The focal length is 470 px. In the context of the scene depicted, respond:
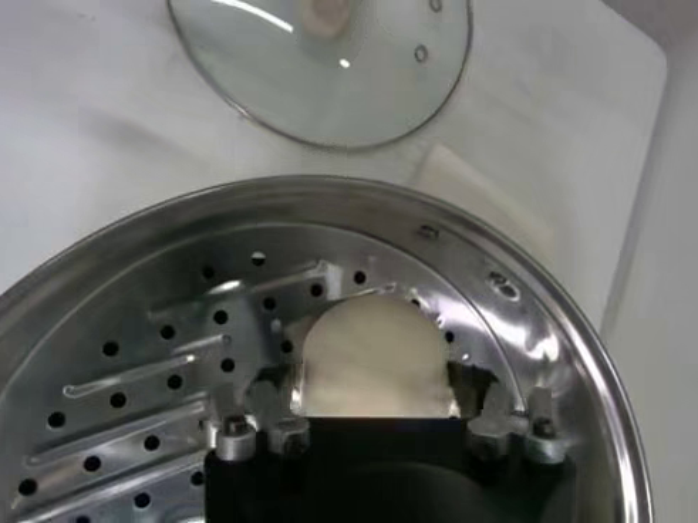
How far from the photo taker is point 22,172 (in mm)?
332

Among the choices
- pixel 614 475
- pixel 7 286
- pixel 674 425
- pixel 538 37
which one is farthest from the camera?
pixel 538 37

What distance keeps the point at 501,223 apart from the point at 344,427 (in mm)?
342

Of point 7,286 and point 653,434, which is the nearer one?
point 7,286

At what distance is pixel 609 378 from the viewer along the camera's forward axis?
20.1 cm

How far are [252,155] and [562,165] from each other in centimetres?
31.7

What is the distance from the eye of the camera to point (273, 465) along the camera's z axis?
139 millimetres

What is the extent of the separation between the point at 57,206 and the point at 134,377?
194 mm

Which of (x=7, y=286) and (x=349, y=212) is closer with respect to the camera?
(x=349, y=212)

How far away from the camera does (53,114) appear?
341 millimetres

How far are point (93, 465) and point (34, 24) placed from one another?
32.2 centimetres

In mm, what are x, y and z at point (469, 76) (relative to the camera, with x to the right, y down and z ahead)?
(118, -181, 453)

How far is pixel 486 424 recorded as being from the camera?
15.5 centimetres

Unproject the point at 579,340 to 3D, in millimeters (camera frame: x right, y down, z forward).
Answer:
(100, 34, 200)

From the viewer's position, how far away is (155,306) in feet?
0.702

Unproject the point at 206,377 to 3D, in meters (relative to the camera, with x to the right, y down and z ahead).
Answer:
(-0.069, 0.056, 0.227)

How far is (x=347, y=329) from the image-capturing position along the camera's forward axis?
22.8cm

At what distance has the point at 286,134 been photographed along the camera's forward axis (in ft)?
1.277

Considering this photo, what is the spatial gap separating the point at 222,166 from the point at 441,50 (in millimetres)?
234

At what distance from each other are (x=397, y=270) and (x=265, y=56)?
24.8 centimetres

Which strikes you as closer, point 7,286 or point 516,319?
point 516,319

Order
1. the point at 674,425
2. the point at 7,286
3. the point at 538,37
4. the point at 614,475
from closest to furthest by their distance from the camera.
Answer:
the point at 614,475
the point at 7,286
the point at 674,425
the point at 538,37

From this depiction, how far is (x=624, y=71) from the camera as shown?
0.519 metres
